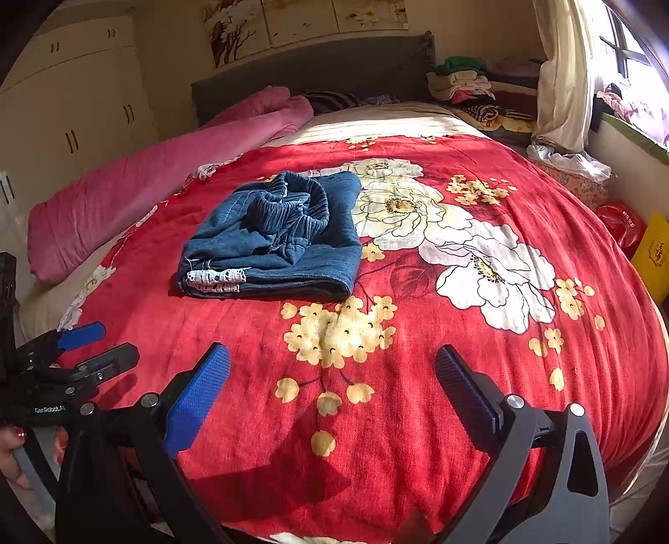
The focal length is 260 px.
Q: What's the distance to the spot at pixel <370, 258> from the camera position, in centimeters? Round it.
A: 25
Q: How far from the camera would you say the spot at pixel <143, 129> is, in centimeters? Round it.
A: 192
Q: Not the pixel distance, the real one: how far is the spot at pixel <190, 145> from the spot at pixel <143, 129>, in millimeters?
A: 2382
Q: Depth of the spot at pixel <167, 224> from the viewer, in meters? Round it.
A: 0.43
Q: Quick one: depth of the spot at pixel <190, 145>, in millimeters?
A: 663
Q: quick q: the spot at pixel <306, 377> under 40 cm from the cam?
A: yes
